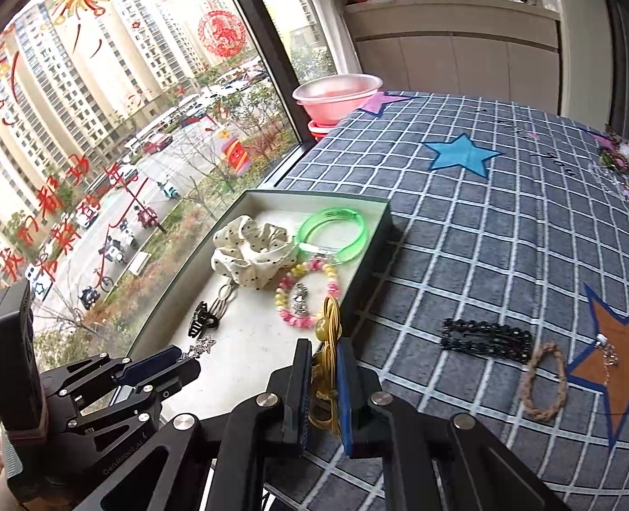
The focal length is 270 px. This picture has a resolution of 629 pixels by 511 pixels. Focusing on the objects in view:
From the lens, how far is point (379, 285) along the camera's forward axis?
0.820 ft

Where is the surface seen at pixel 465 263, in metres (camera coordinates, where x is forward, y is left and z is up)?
(0.231, -0.145, -0.005)

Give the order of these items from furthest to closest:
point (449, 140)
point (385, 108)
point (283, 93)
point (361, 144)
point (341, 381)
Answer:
point (283, 93) → point (385, 108) → point (361, 144) → point (449, 140) → point (341, 381)

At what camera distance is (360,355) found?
0.692ft

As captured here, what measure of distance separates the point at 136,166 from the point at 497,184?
97.0 centimetres

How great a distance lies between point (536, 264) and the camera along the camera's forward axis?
0.201 metres

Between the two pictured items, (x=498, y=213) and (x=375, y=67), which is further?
(x=375, y=67)

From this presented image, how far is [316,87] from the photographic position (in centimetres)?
117.4

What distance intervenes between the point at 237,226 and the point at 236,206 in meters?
0.090

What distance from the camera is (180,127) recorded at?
0.835m

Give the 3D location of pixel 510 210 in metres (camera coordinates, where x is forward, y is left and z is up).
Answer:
(0.252, -0.225, 0.058)

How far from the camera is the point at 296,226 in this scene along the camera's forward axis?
338 mm

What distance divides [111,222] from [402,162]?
2.813 feet

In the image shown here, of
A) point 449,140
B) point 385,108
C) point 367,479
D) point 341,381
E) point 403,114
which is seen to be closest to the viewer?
point 341,381

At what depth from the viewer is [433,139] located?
1.283 ft

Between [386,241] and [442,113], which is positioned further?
[442,113]

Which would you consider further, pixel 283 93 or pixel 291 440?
pixel 283 93

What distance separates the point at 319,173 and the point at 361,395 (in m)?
0.376

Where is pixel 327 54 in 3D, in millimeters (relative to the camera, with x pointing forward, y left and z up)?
(1312, -68, 1231)

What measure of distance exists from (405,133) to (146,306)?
0.979 metres

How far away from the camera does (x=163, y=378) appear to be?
0.156 metres

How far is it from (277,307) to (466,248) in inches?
7.90

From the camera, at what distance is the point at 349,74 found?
3.767ft
